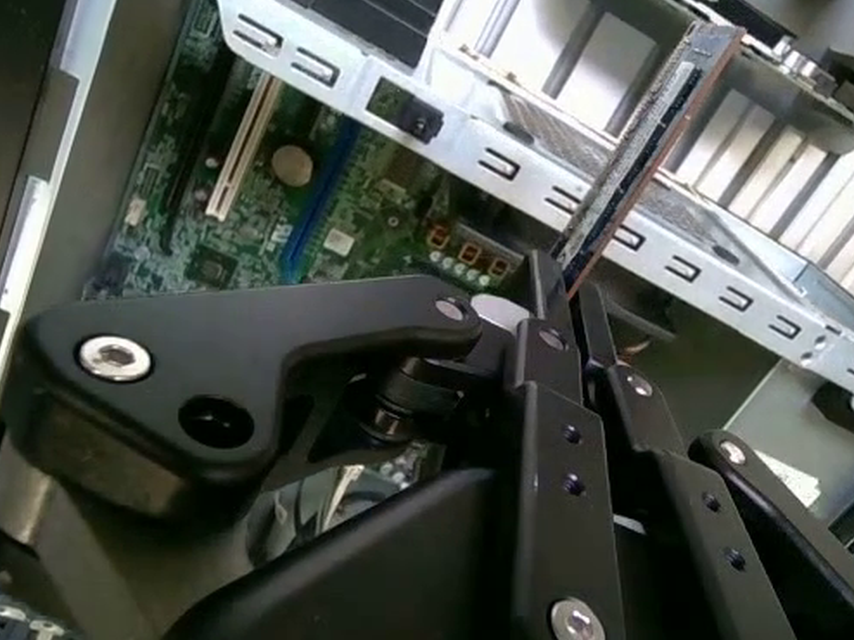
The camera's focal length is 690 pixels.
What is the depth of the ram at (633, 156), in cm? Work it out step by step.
Actual span ≈ 5.8 cm
Edges: (560, 266), (722, 25)
Apparent span = √((722 - 560)² + (266 - 25)²) = 290 px
Depth = focal length · actual span / apparent span = 690 · 5.8 / 290 = 13.8 cm
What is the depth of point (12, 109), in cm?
17.3
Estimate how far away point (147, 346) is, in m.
0.070
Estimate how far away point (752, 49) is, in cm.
27.1
